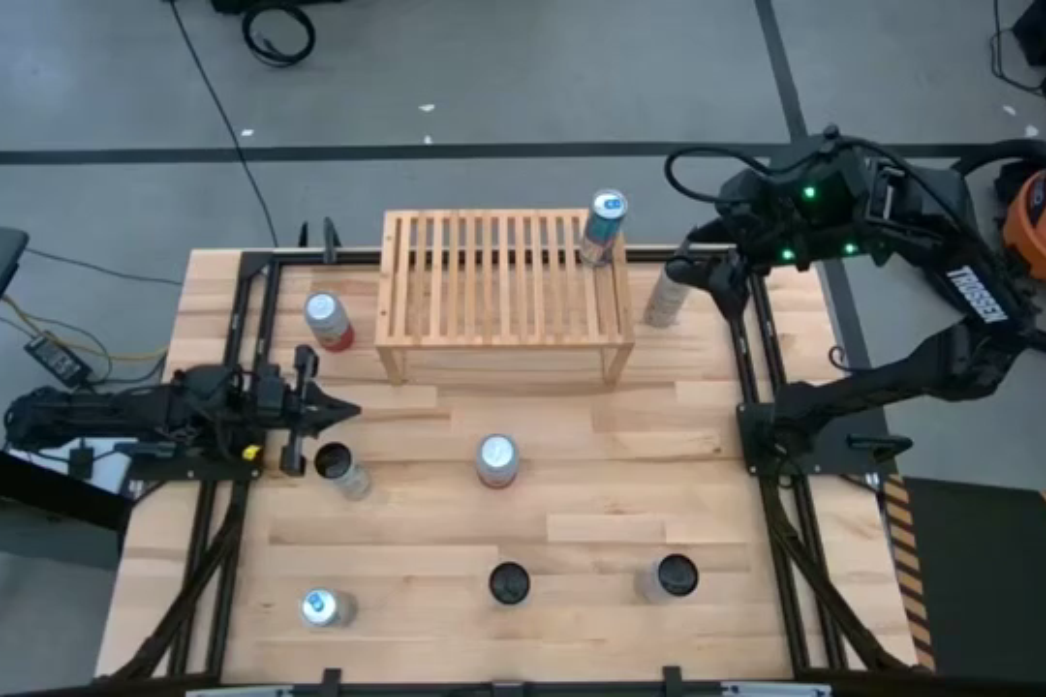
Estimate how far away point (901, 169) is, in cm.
56.3
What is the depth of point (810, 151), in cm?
54.8
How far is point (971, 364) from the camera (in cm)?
65.3
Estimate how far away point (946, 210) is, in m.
0.522
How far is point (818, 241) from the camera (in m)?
0.599
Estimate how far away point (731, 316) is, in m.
0.640
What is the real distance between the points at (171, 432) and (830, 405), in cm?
91.2
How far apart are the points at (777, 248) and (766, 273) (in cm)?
4.2
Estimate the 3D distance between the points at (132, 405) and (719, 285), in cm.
78.3
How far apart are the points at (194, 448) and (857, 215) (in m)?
0.905
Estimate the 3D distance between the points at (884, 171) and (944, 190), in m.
0.051
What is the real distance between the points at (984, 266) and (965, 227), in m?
0.064
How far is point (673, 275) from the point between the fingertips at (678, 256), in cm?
3.8
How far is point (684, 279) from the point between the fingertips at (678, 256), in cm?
4.7
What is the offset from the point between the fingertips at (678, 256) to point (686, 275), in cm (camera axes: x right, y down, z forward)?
-0.4, 2.8, -4.3
